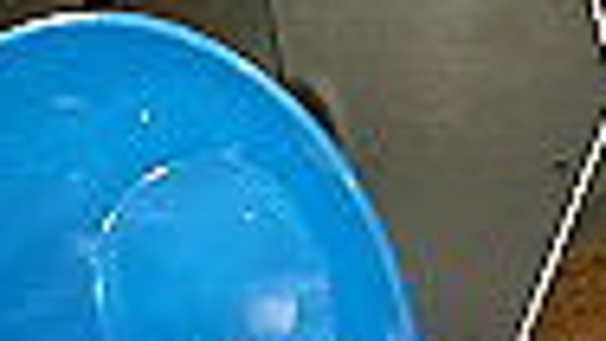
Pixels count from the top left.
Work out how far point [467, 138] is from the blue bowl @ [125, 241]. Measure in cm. ~26.8 centimeters
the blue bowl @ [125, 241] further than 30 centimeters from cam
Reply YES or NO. NO
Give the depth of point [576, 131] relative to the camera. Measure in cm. ~37.2 centimeters
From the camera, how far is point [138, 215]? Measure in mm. ~200 millimeters
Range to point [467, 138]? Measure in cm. ~40.0 centimeters
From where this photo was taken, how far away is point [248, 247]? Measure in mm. ~185 millimeters
